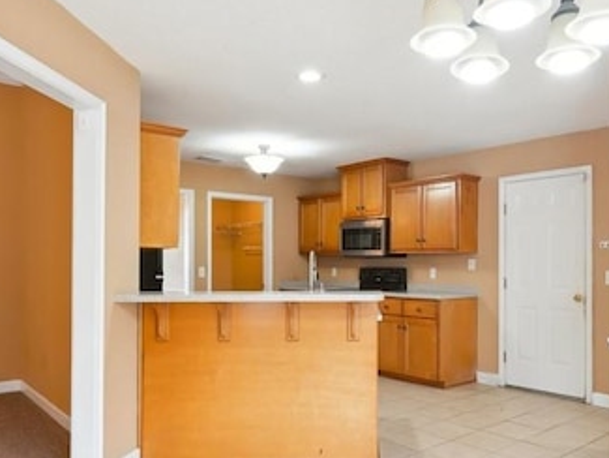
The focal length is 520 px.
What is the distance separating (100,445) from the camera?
2.81 metres

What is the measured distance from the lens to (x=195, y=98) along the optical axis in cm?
401

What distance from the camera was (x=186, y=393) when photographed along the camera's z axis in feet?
10.7

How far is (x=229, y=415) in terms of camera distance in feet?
10.6

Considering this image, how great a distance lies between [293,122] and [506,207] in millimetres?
2352

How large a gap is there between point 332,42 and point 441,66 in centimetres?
73

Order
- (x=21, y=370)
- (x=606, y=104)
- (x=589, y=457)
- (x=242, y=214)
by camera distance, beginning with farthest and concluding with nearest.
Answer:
(x=242, y=214) > (x=21, y=370) > (x=606, y=104) > (x=589, y=457)

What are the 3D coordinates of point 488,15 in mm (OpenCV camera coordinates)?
(507, -577, 1412)

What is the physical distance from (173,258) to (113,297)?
3766 millimetres

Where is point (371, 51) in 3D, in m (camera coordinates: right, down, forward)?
(0.40, -1.00, 3.00)

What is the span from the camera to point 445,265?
5750 millimetres

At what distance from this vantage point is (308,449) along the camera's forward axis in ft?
10.4

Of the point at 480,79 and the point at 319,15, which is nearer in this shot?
the point at 480,79

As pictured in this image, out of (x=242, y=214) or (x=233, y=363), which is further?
(x=242, y=214)

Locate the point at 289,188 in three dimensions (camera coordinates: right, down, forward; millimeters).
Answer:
(-173, -537, 7300)

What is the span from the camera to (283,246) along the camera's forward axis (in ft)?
23.6

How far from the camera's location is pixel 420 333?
5213 millimetres

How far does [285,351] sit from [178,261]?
3.75 meters

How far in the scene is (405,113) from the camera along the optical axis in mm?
4215

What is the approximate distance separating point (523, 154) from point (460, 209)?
820 mm

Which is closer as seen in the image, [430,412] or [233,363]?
[233,363]

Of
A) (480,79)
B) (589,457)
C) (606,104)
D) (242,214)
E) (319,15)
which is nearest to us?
(480,79)

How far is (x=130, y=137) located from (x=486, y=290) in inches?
149
